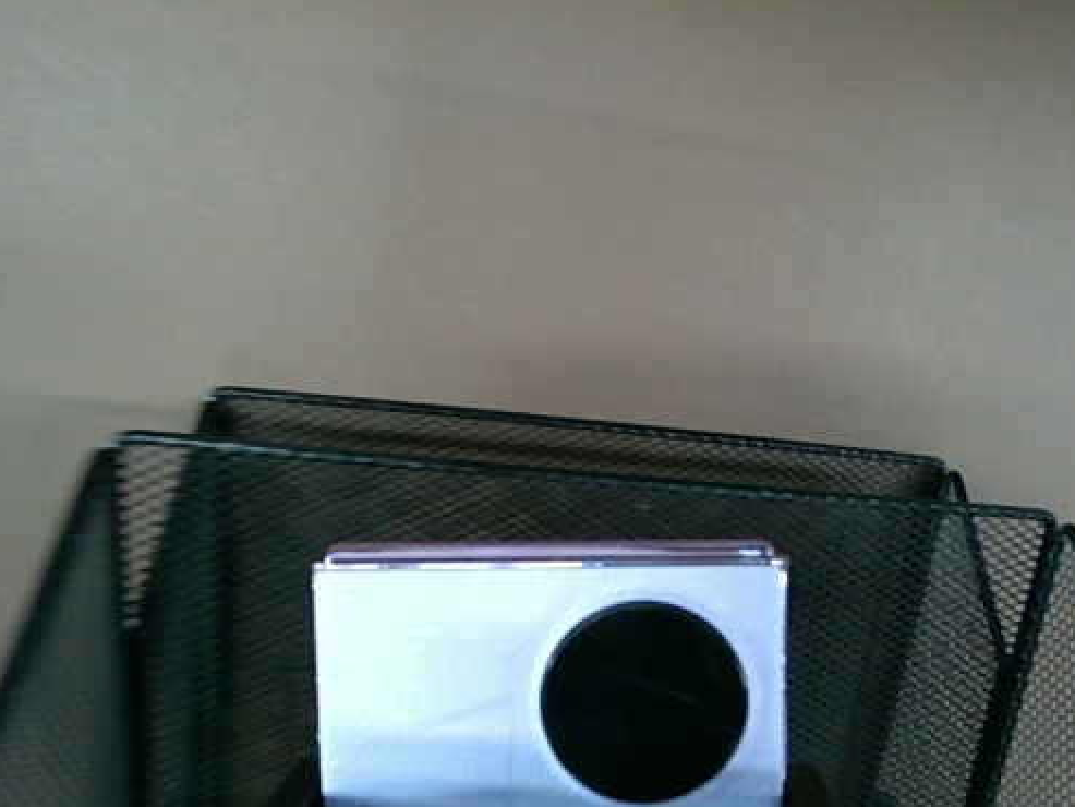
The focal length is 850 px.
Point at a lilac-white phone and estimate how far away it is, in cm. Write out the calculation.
Location: (552, 799)
Edges: (320, 776), (785, 772)
Size in the image = √((785 − 320)² + (776 − 772)²) = 465 px
Physical size ≈ 7.5 cm
Distance from the camera = focal length × physical size / size in the image = 850 × 7.5 / 465 = 13.7 cm
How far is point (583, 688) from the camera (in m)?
0.133
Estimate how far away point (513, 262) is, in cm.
25.7
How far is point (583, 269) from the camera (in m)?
0.261
